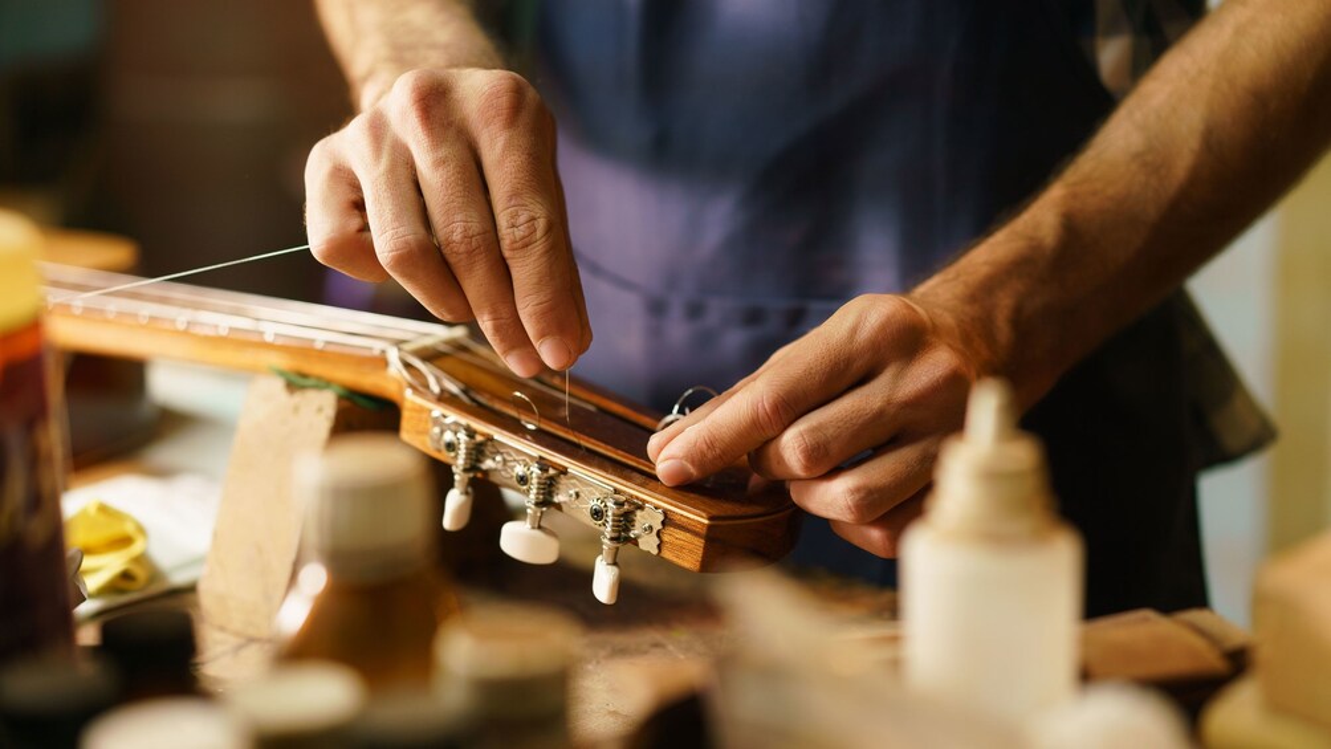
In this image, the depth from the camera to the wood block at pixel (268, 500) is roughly 118 cm.
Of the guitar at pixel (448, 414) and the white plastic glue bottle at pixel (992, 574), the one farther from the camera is the guitar.
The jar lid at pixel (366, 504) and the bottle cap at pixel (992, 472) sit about 21 cm from each other.
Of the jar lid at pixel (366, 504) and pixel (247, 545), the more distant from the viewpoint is pixel (247, 545).
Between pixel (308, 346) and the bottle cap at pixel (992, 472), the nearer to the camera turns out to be the bottle cap at pixel (992, 472).
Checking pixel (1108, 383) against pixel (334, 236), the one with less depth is pixel (334, 236).
